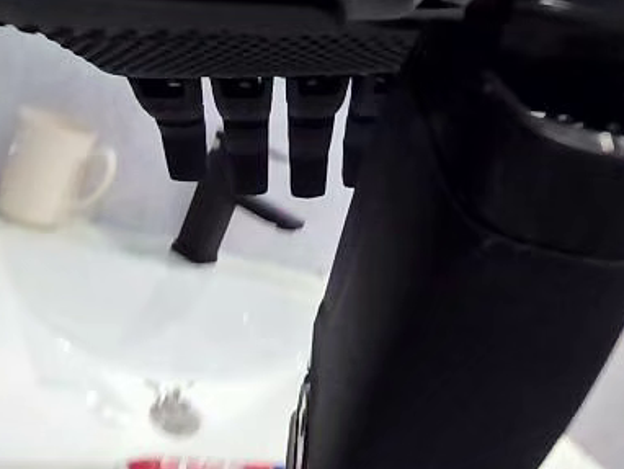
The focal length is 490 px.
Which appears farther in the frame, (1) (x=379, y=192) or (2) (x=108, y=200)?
(2) (x=108, y=200)

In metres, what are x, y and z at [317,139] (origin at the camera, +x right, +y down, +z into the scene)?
(0.002, -0.030, 0.155)

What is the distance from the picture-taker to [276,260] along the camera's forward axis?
742 millimetres

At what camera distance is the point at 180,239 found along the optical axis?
2.051ft

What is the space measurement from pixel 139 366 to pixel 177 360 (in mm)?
43

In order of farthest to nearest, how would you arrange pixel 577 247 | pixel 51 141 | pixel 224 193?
pixel 224 193 → pixel 51 141 → pixel 577 247

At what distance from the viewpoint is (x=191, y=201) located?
61.6 cm

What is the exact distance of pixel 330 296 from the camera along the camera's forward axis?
0.220ft

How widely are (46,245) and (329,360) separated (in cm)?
52.7

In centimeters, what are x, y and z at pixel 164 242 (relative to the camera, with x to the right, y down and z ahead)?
(-18.9, 1.1, 63.7)

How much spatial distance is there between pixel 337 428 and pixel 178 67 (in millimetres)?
64

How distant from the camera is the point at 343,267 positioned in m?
0.063

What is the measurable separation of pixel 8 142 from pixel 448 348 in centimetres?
62.5

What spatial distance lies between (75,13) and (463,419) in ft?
0.208

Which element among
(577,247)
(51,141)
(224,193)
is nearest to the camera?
(577,247)

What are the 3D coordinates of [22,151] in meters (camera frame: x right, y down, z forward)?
(-0.293, -0.084, 0.505)

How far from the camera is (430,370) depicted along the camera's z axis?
5.1 cm

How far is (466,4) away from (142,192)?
0.622 meters

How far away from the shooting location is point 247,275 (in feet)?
2.156

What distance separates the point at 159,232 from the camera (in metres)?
0.653

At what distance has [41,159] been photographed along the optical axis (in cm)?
50.4

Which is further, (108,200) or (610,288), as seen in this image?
(108,200)

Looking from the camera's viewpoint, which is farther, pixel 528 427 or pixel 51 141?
pixel 51 141
